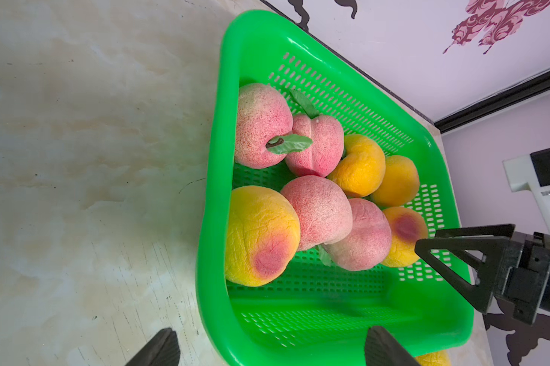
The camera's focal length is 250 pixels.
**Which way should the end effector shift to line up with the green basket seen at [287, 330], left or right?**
Right, judging by the image.

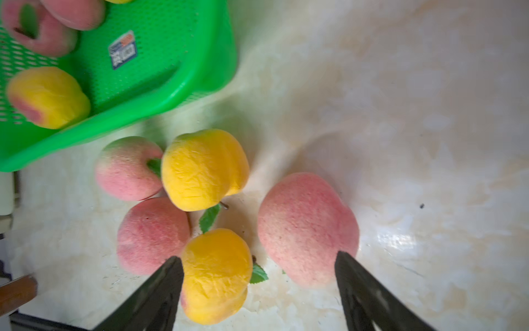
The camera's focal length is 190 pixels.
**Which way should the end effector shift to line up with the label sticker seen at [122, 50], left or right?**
Left, judging by the image.

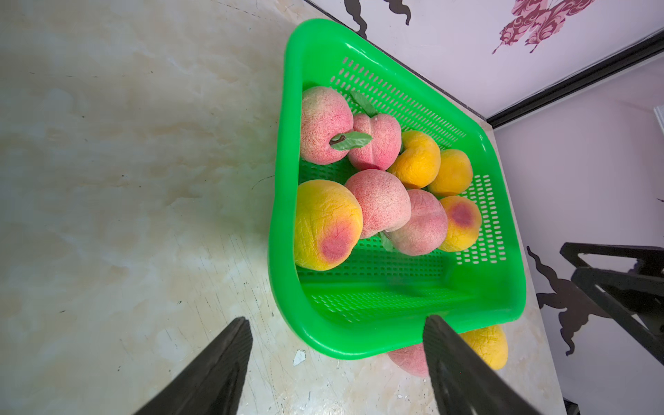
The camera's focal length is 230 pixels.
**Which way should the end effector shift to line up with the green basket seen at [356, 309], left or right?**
Right, judging by the image.

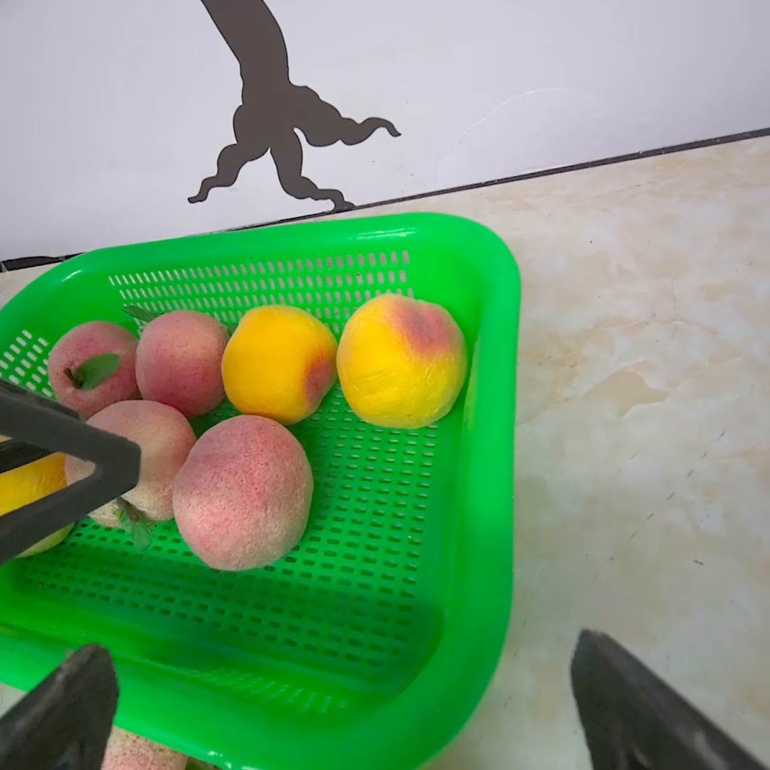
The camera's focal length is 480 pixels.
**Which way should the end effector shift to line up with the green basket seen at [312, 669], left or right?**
Left, judging by the image.

